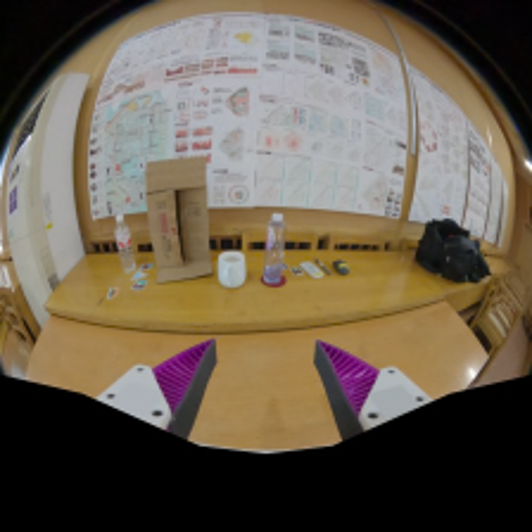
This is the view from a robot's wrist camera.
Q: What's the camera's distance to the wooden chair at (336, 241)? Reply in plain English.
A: About 99.3 cm.
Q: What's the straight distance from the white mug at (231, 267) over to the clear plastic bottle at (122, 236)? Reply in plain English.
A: approx 44.8 cm
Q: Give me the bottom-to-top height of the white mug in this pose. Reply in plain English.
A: It's 14.4 cm tall.
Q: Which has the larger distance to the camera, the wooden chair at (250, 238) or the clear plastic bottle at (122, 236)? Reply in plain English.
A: My answer is the wooden chair.
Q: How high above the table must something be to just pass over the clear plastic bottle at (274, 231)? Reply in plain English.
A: It reaches 27.6 cm.
